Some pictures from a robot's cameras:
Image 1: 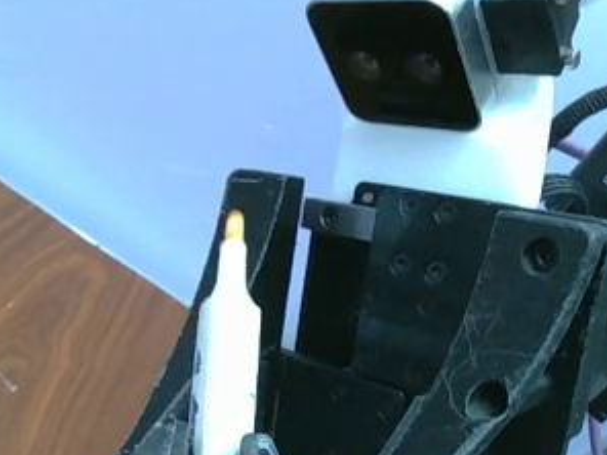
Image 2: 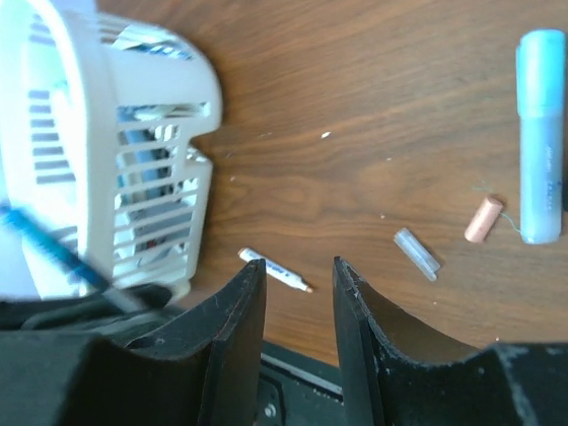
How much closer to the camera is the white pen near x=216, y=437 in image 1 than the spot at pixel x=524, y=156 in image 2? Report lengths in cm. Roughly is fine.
7 centimetres
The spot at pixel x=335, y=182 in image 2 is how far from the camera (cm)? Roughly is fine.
35 centimetres
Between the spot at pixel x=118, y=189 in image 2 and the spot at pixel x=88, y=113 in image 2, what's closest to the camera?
the spot at pixel x=88, y=113 in image 2
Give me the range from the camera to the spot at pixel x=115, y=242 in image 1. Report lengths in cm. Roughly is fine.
81 centimetres
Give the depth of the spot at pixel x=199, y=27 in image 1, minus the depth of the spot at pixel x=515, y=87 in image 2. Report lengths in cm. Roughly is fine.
49 centimetres
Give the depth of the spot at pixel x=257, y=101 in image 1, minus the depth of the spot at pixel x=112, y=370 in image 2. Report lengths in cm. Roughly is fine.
70 centimetres
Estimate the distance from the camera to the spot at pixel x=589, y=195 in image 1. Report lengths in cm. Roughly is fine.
25 centimetres
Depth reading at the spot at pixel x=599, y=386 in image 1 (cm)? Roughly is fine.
29 centimetres
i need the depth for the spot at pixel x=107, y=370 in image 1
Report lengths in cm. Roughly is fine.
60 centimetres
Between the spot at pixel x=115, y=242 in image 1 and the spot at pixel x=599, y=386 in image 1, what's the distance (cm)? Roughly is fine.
60 centimetres
